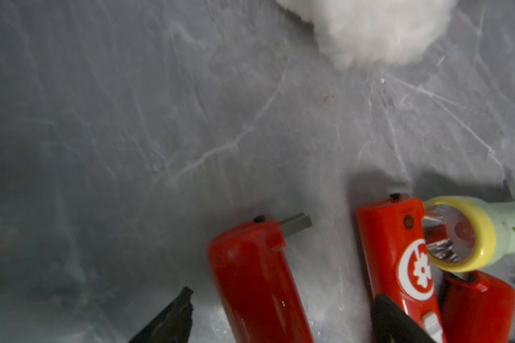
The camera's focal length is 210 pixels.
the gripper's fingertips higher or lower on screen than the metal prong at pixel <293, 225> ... Lower.
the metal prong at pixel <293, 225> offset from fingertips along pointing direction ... 4.1 cm.
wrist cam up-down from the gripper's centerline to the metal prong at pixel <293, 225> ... Up 1.0 cm.
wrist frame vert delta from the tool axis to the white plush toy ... Up 10.3 cm.
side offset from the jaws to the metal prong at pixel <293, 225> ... Right 0.4 cm.
